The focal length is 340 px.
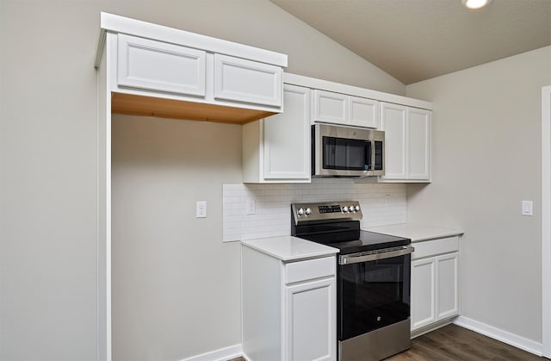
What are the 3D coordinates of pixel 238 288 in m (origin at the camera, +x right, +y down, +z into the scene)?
(-0.29, 0.83, 2.62)

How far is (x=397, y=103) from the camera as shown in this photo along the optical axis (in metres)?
3.09

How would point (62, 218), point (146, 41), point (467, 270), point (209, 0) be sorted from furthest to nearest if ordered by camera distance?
1. point (467, 270)
2. point (209, 0)
3. point (62, 218)
4. point (146, 41)

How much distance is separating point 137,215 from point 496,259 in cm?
292

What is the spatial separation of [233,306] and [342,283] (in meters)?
0.87

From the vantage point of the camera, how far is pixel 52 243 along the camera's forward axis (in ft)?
6.46

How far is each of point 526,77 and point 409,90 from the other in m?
1.09

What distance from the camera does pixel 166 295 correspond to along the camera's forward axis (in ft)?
7.68

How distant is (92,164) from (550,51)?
132 inches

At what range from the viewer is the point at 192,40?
1.78 meters

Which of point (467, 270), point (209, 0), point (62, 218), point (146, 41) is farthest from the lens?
point (467, 270)

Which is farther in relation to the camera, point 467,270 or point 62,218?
point 467,270

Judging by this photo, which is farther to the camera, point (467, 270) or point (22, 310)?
point (467, 270)

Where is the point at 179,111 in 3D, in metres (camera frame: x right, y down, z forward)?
(-0.61, -0.44, 2.16)

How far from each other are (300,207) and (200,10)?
1.66 m

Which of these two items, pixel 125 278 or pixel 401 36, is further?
pixel 401 36

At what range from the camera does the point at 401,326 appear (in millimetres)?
2646

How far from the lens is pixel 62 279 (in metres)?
2.00

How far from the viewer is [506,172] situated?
285 cm

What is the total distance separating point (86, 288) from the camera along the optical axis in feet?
6.73

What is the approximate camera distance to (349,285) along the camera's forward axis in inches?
93.0

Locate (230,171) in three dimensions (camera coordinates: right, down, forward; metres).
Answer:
(-0.34, -0.07, 2.58)

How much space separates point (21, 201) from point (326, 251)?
1.83 meters
